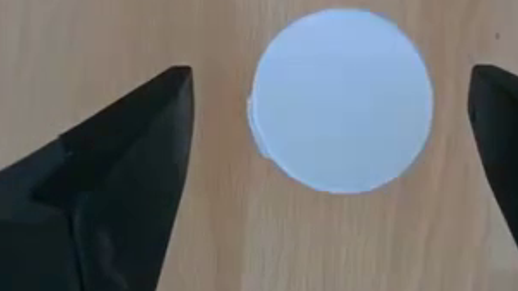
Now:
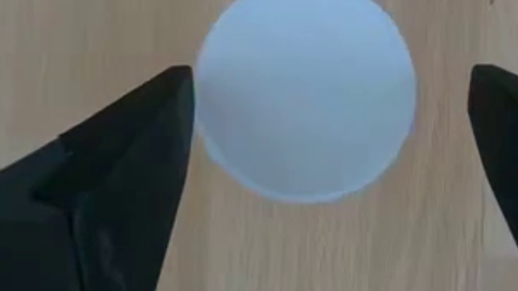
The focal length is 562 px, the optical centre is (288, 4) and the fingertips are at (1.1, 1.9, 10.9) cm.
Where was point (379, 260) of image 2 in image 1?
[396, 261]
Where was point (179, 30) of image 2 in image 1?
[226, 53]
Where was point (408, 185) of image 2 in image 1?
[423, 192]
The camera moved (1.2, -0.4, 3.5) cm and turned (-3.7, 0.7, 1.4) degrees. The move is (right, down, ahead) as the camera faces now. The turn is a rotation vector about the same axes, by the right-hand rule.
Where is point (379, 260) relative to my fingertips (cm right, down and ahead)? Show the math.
Same point in image 1: (396, 261)
Lens distortion: small
Without the rotation = (396, 261) rotated by (3.7, -0.7, -1.4) degrees = (392, 215)
Disparity in y = 215 - 260 = -45 px
Pixels from centre = 215 - 4 = 211 px
Depth = (focal length × move down - pixels from centre × move ahead) / disparity = (562 × (-0.4) - 211 × 3.5) / (-45) = (-224.8 - 738.5) / (-45) = -963.3 / (-45) = 21.4 cm
Right of the camera ≈ 3.5 cm
Down from the camera ≈ 9.9 cm
From the fingertips = (right, down, depth) - fingertips = (3.5, 9.9, 21.4) - (1.1, 1.9, 10.9) = (2.4, 8.0, 10.5) cm
If I closed now, would that point be between the fingertips? no
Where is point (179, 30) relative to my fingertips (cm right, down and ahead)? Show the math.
Same point in image 1: (226, 53)
Lens distortion: small
Without the rotation = (226, 53) rotated by (3.7, -0.7, -1.4) degrees = (220, 18)
Disparity in x = 220 - 179 = 41 px
Pixels from centre = 220 - 288 = -68 px
Depth = (focal length × move right - pixels from centre × move ahead) / disparity = (562 × 1.2 - (-68) × 3.5) / 41 = (674.4 - (-238)) / 41 = 912.4 / 41 = 22.3 cm
Right of the camera = (x - centre x) × depth / focal length = (179 - 288) × 22.3 / 562 = -4.3 cm
Down from the camera = (y - centre y) × depth / focal length = (30 - 4) × 22.3 / 562 = 1.0 cm
From the fingertips = (right, down, depth) - fingertips = (-4.3, 1.0, 22.3) - (1.1, 1.9, 10.9) = (-5.4, -0.9, 11.4) cm
If I closed now, would that point be between the fingertips? no
